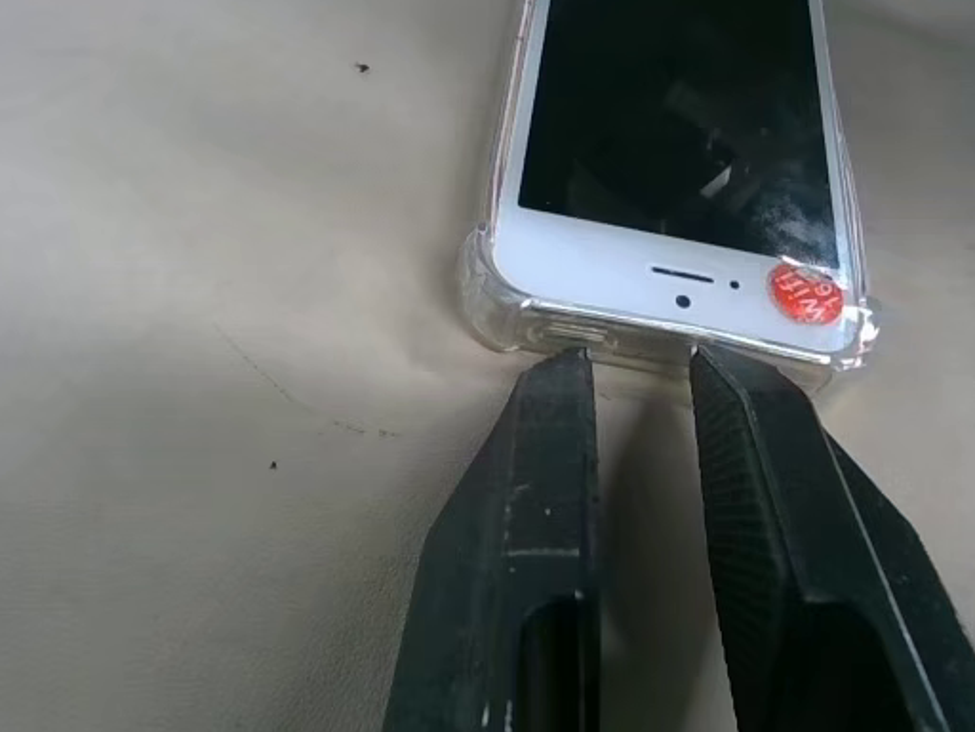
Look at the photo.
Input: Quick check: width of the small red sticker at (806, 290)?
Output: ~1.1 centimeters
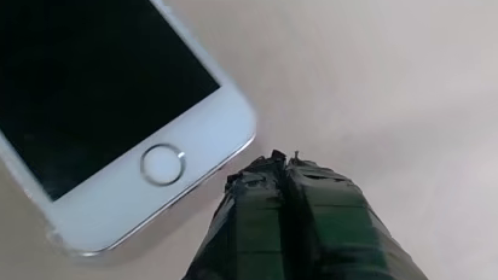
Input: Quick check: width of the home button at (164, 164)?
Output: ~1.1 centimeters
